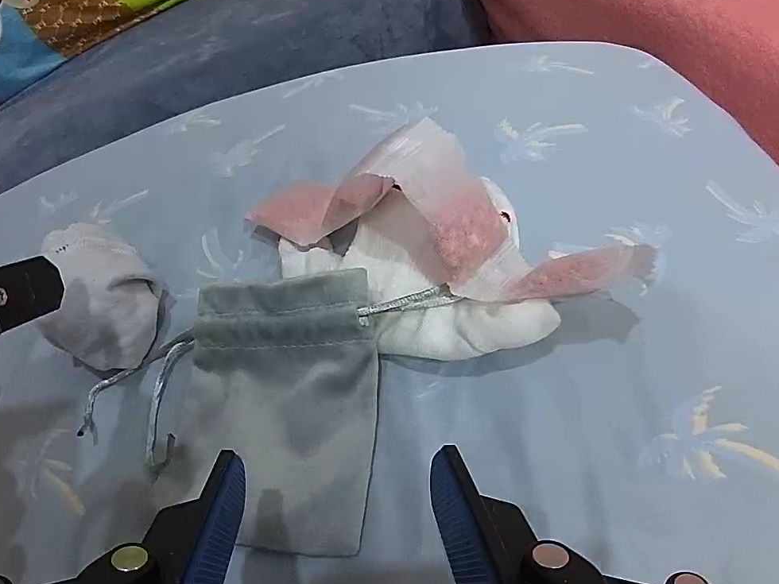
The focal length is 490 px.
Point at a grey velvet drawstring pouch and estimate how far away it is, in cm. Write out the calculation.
Location: (290, 408)
Edges: (248, 546), (283, 279)
Apparent span = sqrt((283 - 248)**2 + (546 - 279)**2) = 269 px
True span ~ 8.9 cm
Distance = focal length * true span / apparent span = 490 * 8.9 / 269 = 16.2 cm
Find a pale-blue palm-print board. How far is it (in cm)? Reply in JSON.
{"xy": [691, 304], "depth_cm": 15.0}
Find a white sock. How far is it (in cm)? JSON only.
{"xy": [460, 319], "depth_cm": 14.5}
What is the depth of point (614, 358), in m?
0.15
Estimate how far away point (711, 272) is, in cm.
15.5
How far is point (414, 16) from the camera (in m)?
0.49
